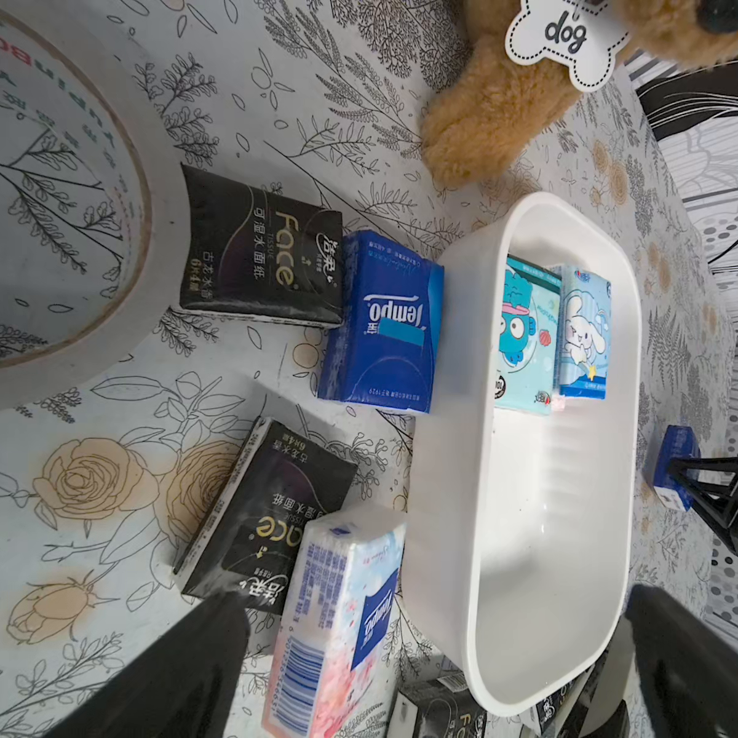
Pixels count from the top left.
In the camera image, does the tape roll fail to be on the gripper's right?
Yes.
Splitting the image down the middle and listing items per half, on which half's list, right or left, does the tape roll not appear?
Right.
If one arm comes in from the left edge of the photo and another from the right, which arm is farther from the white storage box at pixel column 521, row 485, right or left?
Left.
